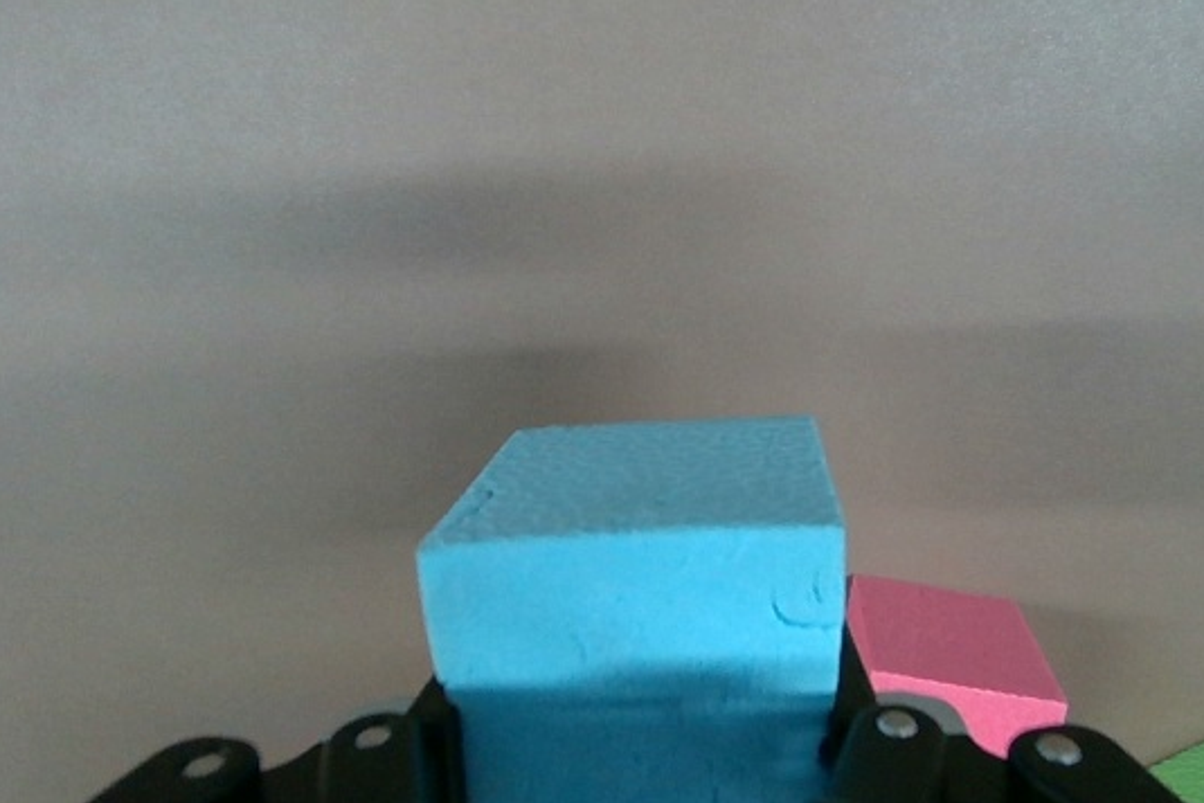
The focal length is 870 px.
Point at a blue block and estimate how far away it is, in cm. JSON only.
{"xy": [631, 583], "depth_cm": 11.3}
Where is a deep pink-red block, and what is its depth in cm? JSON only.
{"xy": [950, 646], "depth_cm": 28.2}
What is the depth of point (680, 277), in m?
0.294
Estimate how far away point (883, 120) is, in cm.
27.8
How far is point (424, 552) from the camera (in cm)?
11.4
